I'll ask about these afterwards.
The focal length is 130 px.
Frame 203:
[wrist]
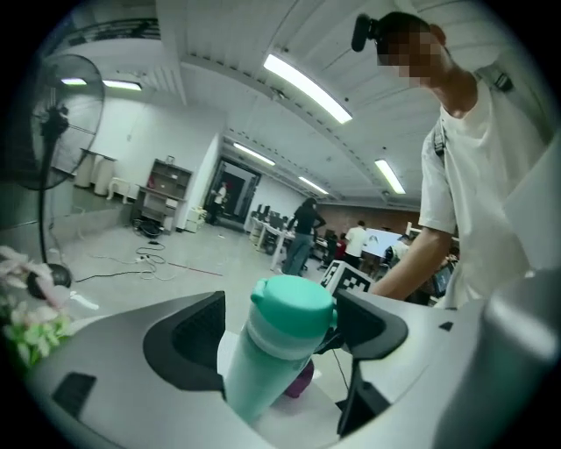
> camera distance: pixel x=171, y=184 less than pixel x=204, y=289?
nope
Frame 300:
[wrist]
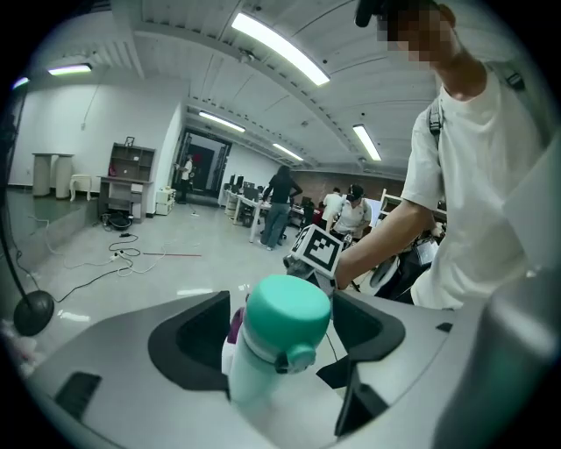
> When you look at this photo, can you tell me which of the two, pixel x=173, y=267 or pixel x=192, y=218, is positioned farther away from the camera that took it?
pixel x=192, y=218
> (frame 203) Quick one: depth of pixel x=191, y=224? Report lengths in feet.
9.0 ft
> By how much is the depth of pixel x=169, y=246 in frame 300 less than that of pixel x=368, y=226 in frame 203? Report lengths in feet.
8.5 ft
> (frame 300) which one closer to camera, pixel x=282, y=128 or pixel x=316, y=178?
pixel x=282, y=128
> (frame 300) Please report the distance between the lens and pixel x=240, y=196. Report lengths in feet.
9.6 ft
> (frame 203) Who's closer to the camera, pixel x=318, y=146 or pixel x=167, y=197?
pixel x=167, y=197
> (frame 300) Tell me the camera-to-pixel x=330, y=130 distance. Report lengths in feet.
7.8 ft
